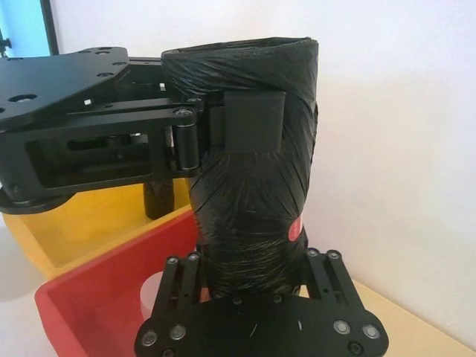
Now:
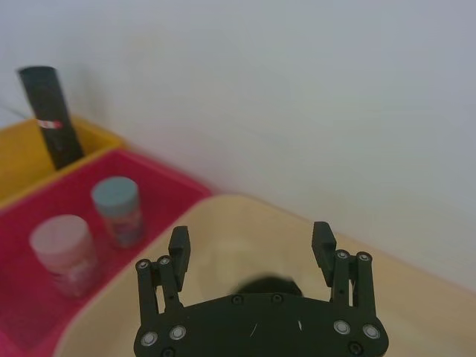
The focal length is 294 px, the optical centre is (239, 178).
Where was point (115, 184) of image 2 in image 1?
hidden
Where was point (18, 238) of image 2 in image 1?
[114, 282]
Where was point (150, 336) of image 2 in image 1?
on the gripper
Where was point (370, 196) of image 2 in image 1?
out of view
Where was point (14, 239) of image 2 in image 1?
[111, 283]
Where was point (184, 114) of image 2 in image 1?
hidden
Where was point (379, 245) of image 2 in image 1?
out of view
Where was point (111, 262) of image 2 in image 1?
hidden
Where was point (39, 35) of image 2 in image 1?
hidden
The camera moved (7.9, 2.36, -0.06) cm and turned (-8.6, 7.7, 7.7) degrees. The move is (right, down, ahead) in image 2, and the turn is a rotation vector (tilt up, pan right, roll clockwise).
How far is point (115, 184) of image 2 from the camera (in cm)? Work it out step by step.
Same point in image 1: hidden, so can't triangulate
Depth ≈ 34.3 cm
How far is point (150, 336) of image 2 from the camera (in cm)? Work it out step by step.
Same point in image 1: it moves with the camera, so can't triangulate
Depth ≈ 10.3 cm
